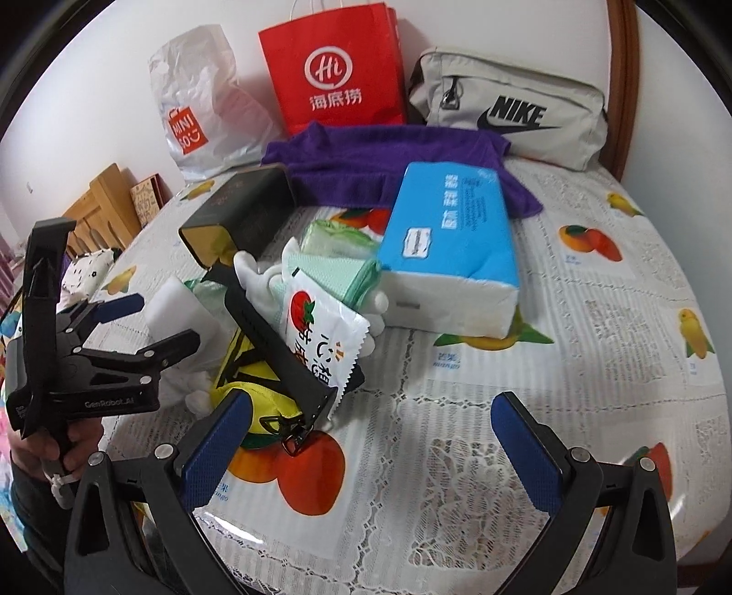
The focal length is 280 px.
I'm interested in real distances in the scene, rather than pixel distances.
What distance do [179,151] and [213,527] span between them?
0.627 meters

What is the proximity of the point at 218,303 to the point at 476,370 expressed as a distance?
8.59 inches

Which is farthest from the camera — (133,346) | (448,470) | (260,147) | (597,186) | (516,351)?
(260,147)

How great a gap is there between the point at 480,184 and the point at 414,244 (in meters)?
0.096

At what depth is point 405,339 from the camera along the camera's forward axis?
192 mm

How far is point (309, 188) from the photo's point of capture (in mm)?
304

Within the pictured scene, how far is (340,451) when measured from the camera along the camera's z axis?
0.151m

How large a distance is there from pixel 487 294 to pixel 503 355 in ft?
0.164

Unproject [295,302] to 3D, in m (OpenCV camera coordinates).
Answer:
(-0.042, -0.005, 0.152)

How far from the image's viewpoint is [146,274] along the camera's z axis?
302 millimetres

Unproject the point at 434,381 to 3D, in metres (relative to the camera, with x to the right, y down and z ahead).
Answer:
(0.039, 0.044, 0.170)

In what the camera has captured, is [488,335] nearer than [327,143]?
Yes

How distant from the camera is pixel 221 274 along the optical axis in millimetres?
236

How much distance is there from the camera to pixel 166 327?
0.178 m

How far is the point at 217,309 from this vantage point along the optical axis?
225 mm

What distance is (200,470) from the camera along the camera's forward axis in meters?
0.063

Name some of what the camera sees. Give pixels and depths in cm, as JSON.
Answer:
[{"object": "blue tissue pack", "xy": [452, 247], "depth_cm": 15.9}]

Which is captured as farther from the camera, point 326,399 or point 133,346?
point 133,346
